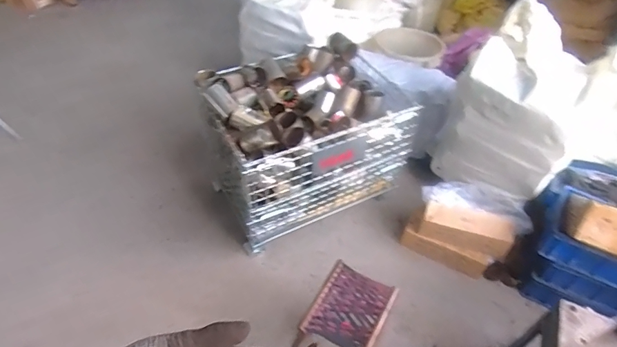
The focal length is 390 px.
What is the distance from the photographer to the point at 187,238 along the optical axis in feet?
5.991

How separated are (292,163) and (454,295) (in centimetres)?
99.9

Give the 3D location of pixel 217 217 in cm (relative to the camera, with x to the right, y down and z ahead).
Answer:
(-45.6, 21.9, 192.4)

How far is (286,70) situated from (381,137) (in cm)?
53.9

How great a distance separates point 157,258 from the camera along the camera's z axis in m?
1.773

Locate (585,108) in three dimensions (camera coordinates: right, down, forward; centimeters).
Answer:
(102.5, -23.9, 142.7)

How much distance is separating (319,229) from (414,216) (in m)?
0.443

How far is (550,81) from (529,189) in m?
0.461

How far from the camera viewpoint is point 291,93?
171.9cm

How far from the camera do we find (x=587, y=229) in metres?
1.335

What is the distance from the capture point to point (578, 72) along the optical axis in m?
1.535

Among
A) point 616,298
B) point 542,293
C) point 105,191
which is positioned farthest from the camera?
point 105,191

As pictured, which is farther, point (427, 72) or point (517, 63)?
point (427, 72)

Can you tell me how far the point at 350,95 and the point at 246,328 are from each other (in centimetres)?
149.0

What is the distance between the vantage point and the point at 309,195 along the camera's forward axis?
163.1 centimetres

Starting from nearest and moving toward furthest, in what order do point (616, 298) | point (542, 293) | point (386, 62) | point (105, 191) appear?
point (616, 298) < point (542, 293) < point (105, 191) < point (386, 62)

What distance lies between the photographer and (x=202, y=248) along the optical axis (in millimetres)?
1805

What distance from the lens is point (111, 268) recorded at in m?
1.734

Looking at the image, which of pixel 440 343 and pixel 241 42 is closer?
pixel 440 343

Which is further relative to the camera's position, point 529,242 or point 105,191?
point 105,191

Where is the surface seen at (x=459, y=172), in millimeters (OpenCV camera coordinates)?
(740, -5, 1893)

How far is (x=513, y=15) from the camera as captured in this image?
163.9 cm

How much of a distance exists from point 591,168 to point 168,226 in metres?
1.981
